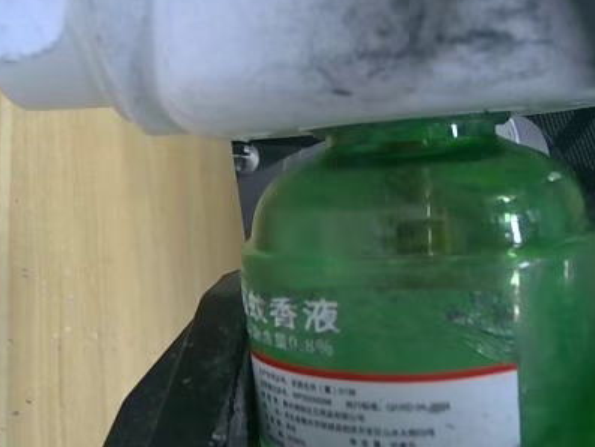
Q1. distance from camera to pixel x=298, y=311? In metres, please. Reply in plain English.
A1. Measured from the camera, pixel x=298, y=311 is 0.060 m away.

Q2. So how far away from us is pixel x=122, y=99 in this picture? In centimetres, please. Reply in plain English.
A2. The distance between the lens and pixel x=122, y=99 is 6.3 cm.

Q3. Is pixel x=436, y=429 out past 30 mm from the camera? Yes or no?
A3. Yes

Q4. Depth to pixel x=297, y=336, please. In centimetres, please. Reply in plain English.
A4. In this image, the depth of pixel x=297, y=336 is roughly 6.0 cm.

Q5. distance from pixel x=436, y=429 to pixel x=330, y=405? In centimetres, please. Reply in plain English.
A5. A string stretched from pixel x=436, y=429 to pixel x=330, y=405 would measure 1.1 cm.

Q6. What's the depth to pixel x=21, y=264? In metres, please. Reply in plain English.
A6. Pixel x=21, y=264 appears at a camera distance of 0.202 m.

